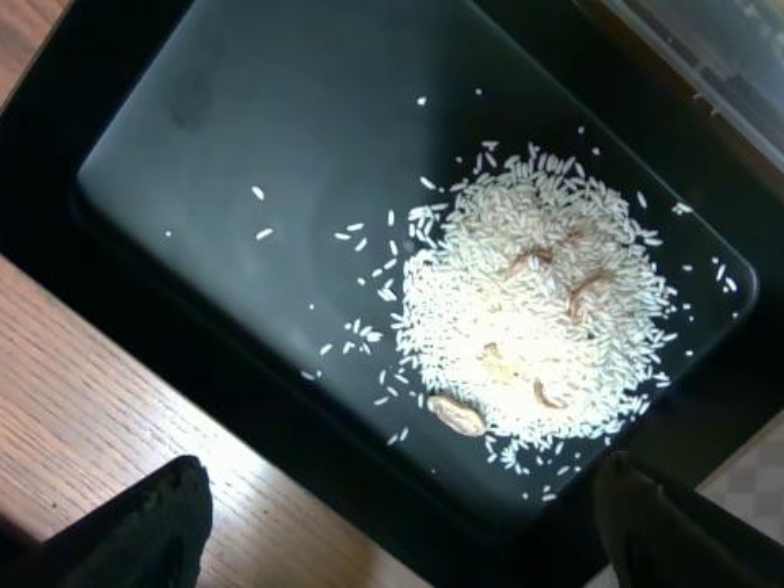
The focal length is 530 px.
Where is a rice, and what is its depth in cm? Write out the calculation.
Location: (534, 299)
Edges: (446, 216), (638, 405)
Size in the image = sqrt((638 - 446)^2 + (405 - 216)^2) = 269 px
True size ≈ 11.7 cm
Distance = focal length * true size / size in the image = 530 * 11.7 / 269 = 23.1 cm
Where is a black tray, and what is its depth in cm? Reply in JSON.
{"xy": [273, 106], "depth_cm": 20.7}
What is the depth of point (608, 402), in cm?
22.6
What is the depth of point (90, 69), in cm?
18.7
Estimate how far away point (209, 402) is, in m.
0.195
